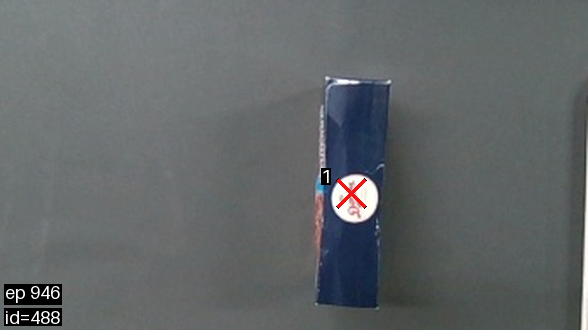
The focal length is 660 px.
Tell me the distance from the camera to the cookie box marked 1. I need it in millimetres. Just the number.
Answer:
441
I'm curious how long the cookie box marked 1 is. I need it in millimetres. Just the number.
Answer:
152
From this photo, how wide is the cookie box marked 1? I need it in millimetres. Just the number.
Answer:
43
